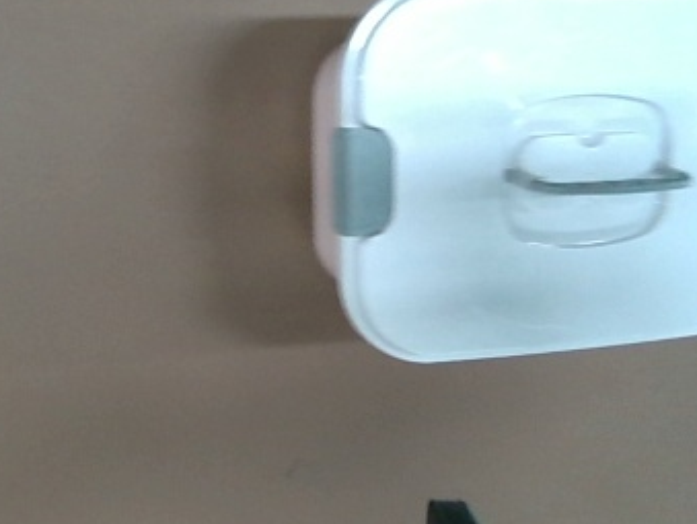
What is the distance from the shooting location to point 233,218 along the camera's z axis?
24.26 inches

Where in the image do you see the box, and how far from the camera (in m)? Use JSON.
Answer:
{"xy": [463, 257], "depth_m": 0.516}

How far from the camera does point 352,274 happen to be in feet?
1.630

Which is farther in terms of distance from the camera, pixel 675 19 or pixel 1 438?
pixel 1 438

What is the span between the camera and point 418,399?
70.3cm

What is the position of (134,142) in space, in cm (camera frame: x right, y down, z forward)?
(-16.0, -8.9, 58.0)

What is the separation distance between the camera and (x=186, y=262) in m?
0.610

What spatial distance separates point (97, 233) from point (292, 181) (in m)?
0.157

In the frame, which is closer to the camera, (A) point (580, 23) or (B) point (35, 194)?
(A) point (580, 23)

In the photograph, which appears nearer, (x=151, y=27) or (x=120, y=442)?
(x=151, y=27)

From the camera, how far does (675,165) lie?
560mm

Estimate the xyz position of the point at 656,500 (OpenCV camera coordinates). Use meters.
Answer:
(0.293, 0.229, 0.816)

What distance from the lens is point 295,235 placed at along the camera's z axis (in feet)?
2.089

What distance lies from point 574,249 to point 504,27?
15.1cm

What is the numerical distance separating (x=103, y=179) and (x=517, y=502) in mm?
473

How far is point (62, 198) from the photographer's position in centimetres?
56.8

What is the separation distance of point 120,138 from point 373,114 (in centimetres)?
20.7

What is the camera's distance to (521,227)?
1.728 feet
